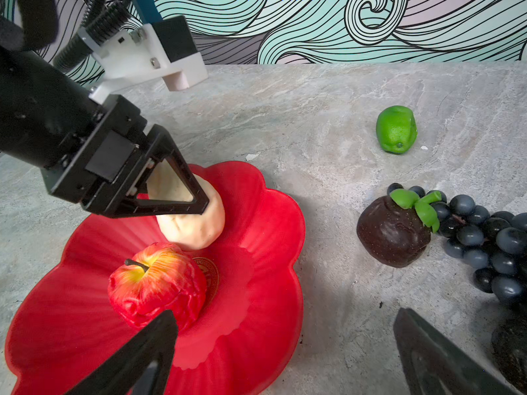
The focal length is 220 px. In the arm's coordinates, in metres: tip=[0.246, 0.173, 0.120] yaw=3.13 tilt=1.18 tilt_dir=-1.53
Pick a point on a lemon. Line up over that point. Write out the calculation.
Lemon: pixel (395, 128)
Where the gripper would land: (296, 347)
Gap right in the image ~ 0.133 m
Gap up in the image ~ 0.215 m
Image right, in the arm's axes = (cos(yaw), sin(yaw)) = (cos(3.13), sin(3.13)) = (-1.000, 0.012)
Image up, in the arm's axes = (-sin(yaw), cos(yaw)) = (-0.012, -1.000)
Move = gap right * image right + gap up * image up = 0.133 * (-1.000, 0.012) + 0.215 * (-0.012, -1.000) = (-0.136, -0.213) m
New position = tip + move = (0.246, 0.173) + (-0.136, -0.213) = (0.110, -0.040) m
Length of the move = sqrt((-0.136)**2 + (-0.213)**2) = 0.253 m
Lined up to begin with (within 0.02 m)? 0.253 >= 0.02, so no
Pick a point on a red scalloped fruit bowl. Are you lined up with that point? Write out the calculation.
Red scalloped fruit bowl: pixel (66, 332)
Where the gripper would land: (296, 347)
Gap right in the image ~ -0.204 m
Gap up in the image ~ 0.020 m
Image right, in the arm's axes = (cos(yaw), sin(yaw)) = (cos(3.13), sin(3.13)) = (-1.000, 0.012)
Image up, in the arm's axes = (-sin(yaw), cos(yaw)) = (-0.012, -1.000)
Move = gap right * image right + gap up * image up = -0.204 * (-1.000, 0.012) + 0.020 * (-0.012, -1.000) = (0.204, -0.022) m
New position = tip + move = (0.246, 0.173) + (0.204, -0.022) = (0.450, 0.151) m
Length of the move = sqrt(0.204**2 + (-0.022)**2) = 0.205 m
Lined up (within 0.02 m)? 0.205 >= 0.02, so no
